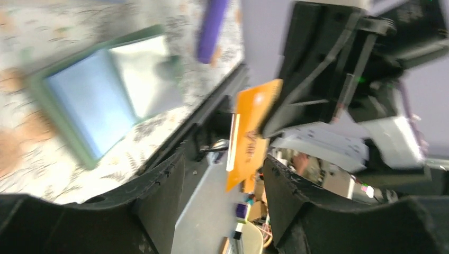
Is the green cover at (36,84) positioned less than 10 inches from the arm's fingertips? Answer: yes
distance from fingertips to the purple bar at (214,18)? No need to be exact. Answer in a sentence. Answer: The distance separating the purple bar at (214,18) from the fingertips is 37 centimetres.
